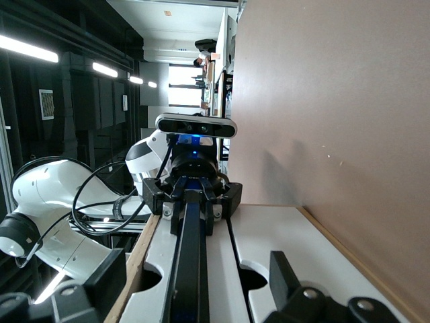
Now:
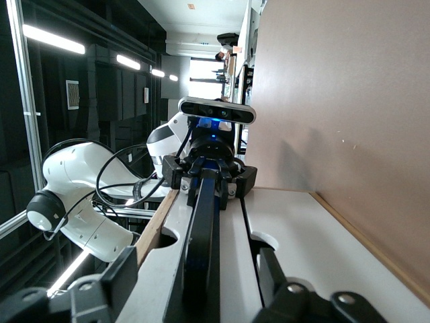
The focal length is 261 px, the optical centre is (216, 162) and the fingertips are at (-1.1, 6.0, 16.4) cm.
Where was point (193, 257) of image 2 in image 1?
[180, 312]
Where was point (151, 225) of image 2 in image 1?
[131, 261]
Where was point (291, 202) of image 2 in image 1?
[279, 219]
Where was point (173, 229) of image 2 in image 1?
[156, 264]
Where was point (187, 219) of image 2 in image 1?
[171, 251]
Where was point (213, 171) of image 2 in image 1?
[197, 192]
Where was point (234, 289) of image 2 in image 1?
out of view
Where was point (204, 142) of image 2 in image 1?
[185, 161]
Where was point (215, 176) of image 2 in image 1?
[199, 198]
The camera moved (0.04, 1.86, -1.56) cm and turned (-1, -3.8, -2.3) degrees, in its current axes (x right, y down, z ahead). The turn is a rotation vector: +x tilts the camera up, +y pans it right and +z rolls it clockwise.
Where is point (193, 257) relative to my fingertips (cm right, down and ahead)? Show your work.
Same point in image 1: (180, 312)
Lens distortion: small
Corrected for the turn = (180, 312) rotated by (1, 3.8, 2.3) degrees = (192, 304)
Shift in y = 304 − 257 = 47 px
Pixels from centre = 304 − 162 = 142 px
Depth = (focal length × move down − pixels from centre × move ahead) ÷ shift = (261 × 1.86 − 142 × (-1.56)) ÷ 47 = (485.46 − (-221.52)) ÷ 47 = 706.98 ÷ 47 = 15.0 cm
Right of the camera = (x − centre x) × depth ÷ focal length = (193 − 216) × 15.0 ÷ 261 = -1.3 cm
Down from the camera = (y − centre y) × depth ÷ focal length = (257 − 162) × 15.0 ÷ 261 = 5.5 cm
From the fingertips = (right, down, depth) − fingertips = (-1.3, 5.5, 15.0) − (-1.1, 6.0, 16.4) = (-0.2, -0.5, -1.4) cm
Between the fingers? yes
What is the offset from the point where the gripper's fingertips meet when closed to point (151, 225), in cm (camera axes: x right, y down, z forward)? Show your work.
Same point in image 1: (131, 261)
Lens distortion: small
Corrected for the turn = (131, 261) rotated by (1, 3.8, 2.3) degrees = (147, 251)
Shift in y = 251 − 225 = 26 px
Pixels from centre = 251 − 162 = 89 px
Depth = (focal length × move down − pixels from centre × move ahead) ÷ shift = (261 × 1.86 − 89 × (-1.56)) ÷ 26 = (485.46 − (-138.84)) ÷ 26 = 624.3 ÷ 26 = 24.0 cm
Right of the camera = (x − centre x) × depth ÷ focal length = (151 − 216) × 24.0 ÷ 261 = -6.0 cm
Down from the camera = (y − centre y) × depth ÷ focal length = (225 − 162) × 24.0 ÷ 261 = 5.8 cm
From the fingertips = (right, down, depth) − fingertips = (-6.0, 5.8, 24.0) − (-1.1, 6.0, 16.4) = (-4.9, -0.2, 7.6) cm
Between the fingers? no
